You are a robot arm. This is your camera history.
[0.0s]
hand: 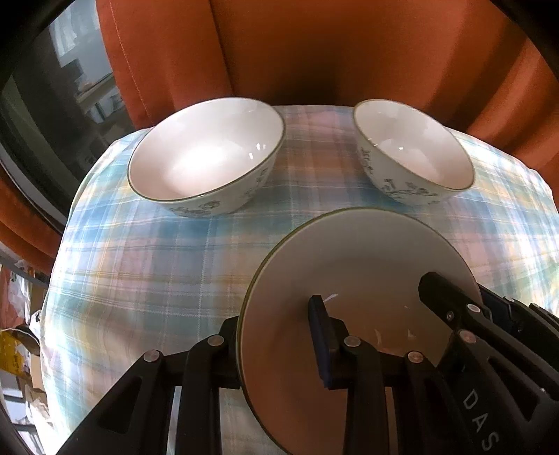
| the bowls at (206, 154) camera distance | 0.179 metres |
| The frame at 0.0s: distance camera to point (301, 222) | 0.179 metres |
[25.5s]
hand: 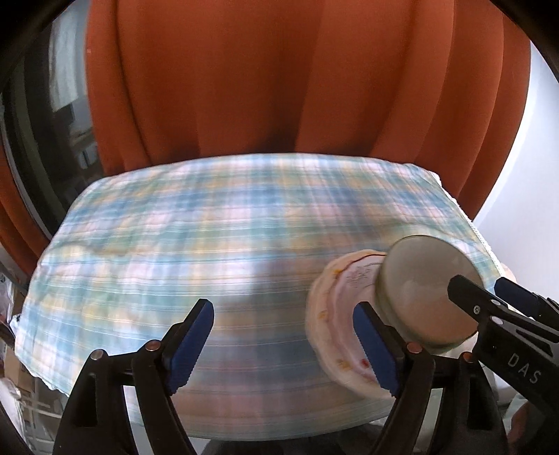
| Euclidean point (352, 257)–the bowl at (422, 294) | 0.136 metres |
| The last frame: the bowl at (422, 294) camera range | 0.153 metres |
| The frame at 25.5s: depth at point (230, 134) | 0.497 metres |
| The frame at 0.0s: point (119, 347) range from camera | 0.127 metres |
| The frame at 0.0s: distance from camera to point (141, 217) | 0.185 metres |
